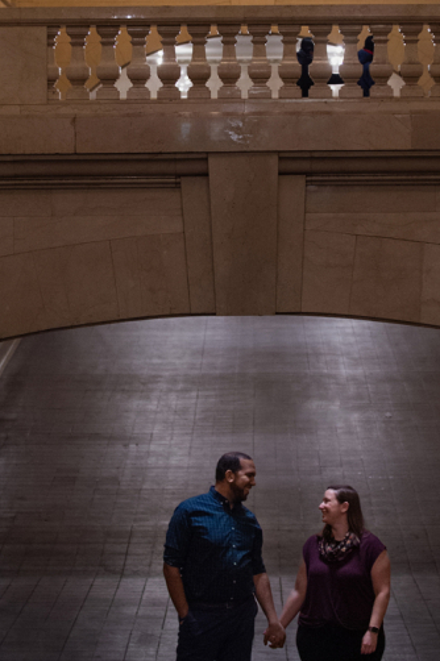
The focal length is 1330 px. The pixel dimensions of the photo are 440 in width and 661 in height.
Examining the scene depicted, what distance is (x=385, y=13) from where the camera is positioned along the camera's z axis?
7436mm

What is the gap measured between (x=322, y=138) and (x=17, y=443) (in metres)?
8.54

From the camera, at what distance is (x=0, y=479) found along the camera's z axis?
14375mm

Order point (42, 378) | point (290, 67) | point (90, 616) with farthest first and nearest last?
point (42, 378)
point (90, 616)
point (290, 67)

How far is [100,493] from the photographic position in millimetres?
13707

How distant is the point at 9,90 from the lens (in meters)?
7.51

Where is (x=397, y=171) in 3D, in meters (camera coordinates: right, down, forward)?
(1.00, -0.89, 7.41)

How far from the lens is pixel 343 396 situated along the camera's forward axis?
51.1 feet

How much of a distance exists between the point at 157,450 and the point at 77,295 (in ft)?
23.0

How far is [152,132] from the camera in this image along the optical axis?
729 centimetres

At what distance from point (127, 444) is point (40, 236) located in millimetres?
7300

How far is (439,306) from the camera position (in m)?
7.46

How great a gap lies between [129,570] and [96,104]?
5.87m

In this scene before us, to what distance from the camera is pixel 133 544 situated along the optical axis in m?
12.7

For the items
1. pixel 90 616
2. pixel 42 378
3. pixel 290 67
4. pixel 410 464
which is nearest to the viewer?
pixel 290 67

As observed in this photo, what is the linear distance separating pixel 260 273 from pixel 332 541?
6.34 feet

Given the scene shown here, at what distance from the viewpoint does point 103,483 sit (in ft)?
45.5

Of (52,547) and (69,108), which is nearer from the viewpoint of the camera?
(69,108)

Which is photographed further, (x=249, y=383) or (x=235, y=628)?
(x=249, y=383)

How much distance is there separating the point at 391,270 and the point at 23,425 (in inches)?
342

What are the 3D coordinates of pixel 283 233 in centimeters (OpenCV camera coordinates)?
(36, -54, 745)

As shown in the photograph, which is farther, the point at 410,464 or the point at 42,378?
the point at 42,378

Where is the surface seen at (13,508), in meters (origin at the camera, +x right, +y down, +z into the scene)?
(-2.08, 1.79, 13.71)
